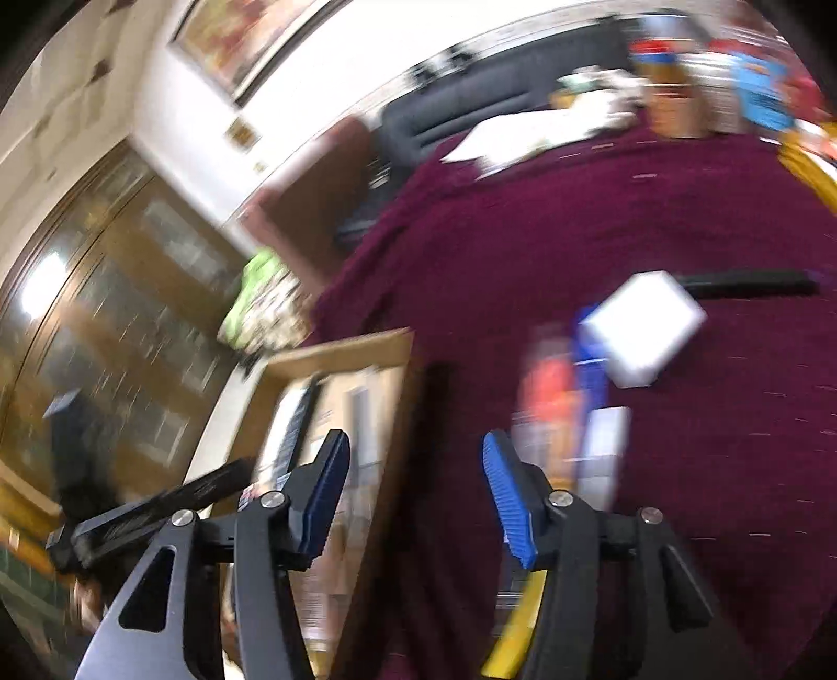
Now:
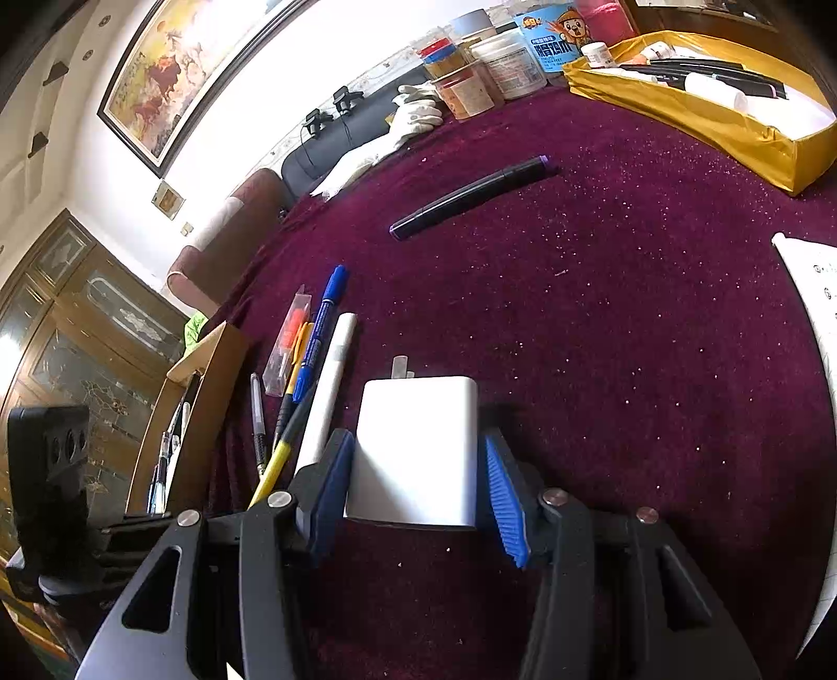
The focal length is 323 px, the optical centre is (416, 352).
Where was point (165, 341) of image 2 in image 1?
[218, 277]
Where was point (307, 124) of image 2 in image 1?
[412, 76]
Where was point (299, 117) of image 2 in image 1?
[402, 67]
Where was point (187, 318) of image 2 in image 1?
[248, 258]
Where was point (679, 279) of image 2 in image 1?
out of view
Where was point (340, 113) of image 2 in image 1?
[453, 69]
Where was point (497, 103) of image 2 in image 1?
[706, 133]
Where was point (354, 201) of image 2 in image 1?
[551, 193]
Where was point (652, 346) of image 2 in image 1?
out of view
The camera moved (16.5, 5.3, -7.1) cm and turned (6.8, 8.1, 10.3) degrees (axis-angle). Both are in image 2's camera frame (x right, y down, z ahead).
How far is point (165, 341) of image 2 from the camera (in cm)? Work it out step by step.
Match in image 1: (218, 277)
Lens distortion: too large to triangulate
Estimated depth ~ 255.7 cm
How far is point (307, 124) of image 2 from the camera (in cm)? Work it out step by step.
Match in image 1: (412, 76)
Lens distortion: too large to triangulate
Estimated depth ~ 134.0 cm
